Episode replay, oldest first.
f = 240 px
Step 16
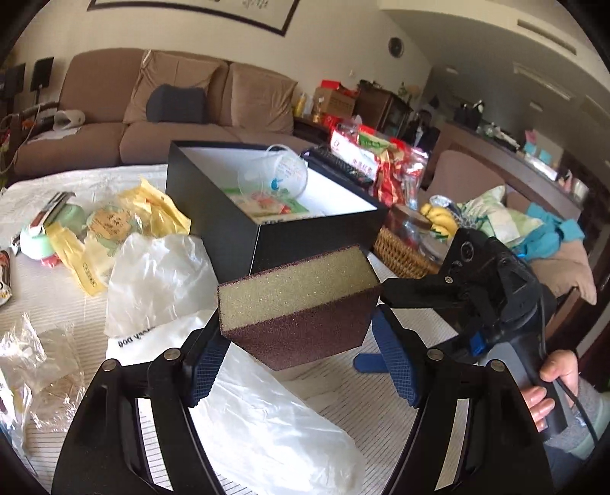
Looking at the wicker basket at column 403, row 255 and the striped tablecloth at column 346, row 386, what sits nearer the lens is the striped tablecloth.
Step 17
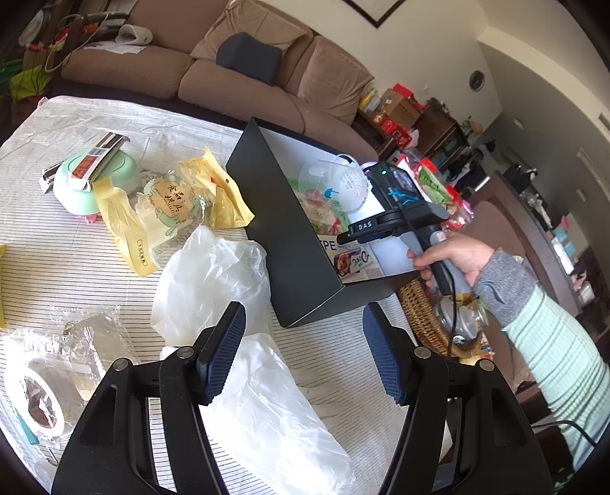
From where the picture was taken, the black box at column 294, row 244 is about 267mm away.
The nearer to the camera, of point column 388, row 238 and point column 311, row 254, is point column 311, row 254.
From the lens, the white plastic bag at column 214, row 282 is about 239mm away.
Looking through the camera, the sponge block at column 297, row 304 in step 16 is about 93mm away.
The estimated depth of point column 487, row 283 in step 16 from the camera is 123mm.
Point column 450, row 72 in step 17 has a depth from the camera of 1680mm.
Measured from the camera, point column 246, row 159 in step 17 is 361mm away.
